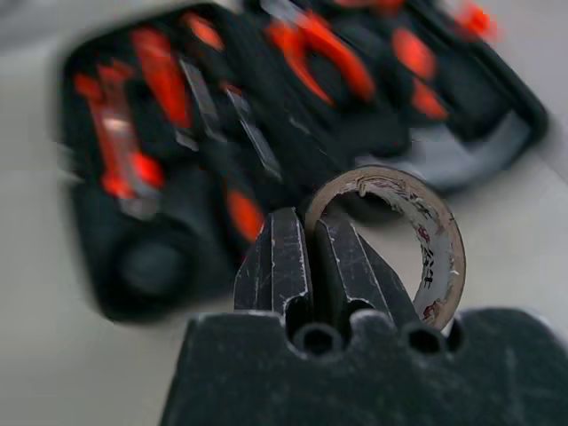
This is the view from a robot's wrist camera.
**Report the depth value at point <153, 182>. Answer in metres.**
0.213 metres

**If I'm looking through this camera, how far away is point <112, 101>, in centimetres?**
24.8 centimetres

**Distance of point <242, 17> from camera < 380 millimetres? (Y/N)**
Y

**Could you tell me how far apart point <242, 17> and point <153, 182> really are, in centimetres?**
14.8 centimetres

